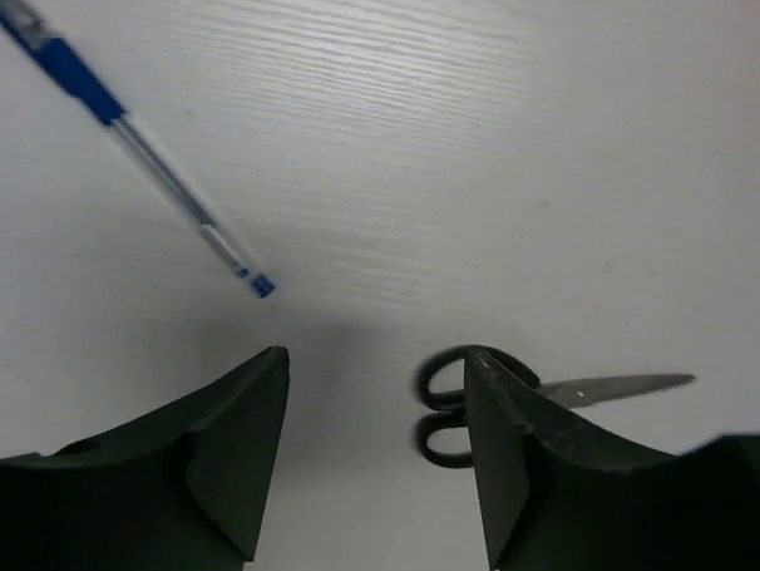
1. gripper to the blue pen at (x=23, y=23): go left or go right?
Left, as far as I can tell.
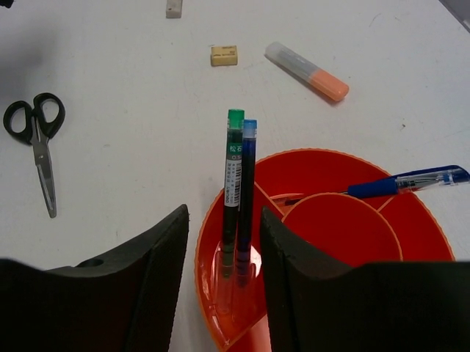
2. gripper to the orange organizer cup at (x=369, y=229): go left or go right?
Right, as far as I can tell.
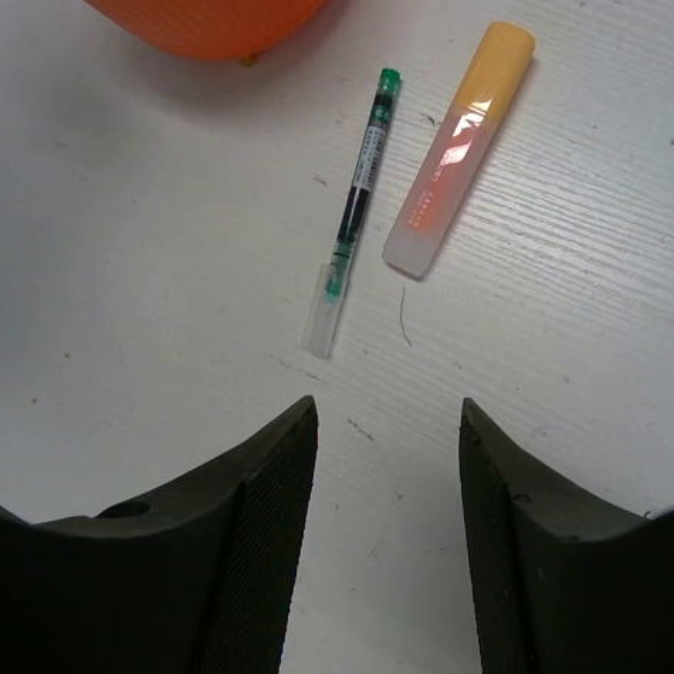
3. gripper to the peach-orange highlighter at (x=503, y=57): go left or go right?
Right, as far as I can tell.
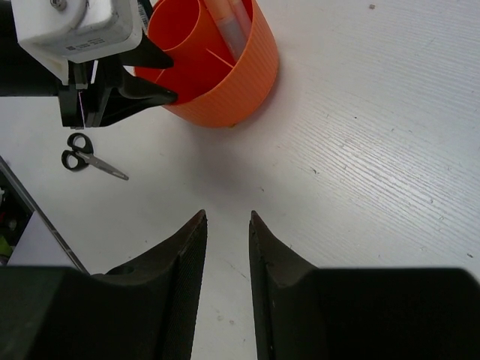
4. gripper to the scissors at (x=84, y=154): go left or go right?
Left, as far as I can tell.
